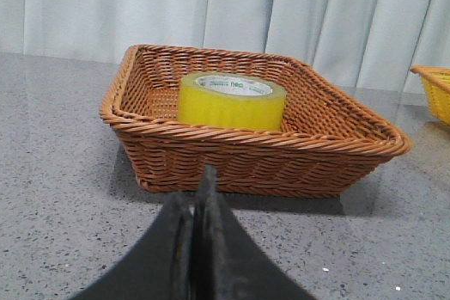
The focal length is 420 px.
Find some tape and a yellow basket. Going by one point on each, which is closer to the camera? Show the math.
Tape: pixel (214, 98), depth ~ 39.6 cm
Yellow basket: pixel (449, 86), depth ~ 55.8 cm
Depths: 39.6 < 55.8
Closer: tape
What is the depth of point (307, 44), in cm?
78.1
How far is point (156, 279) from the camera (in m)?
0.073
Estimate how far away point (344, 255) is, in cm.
28.7
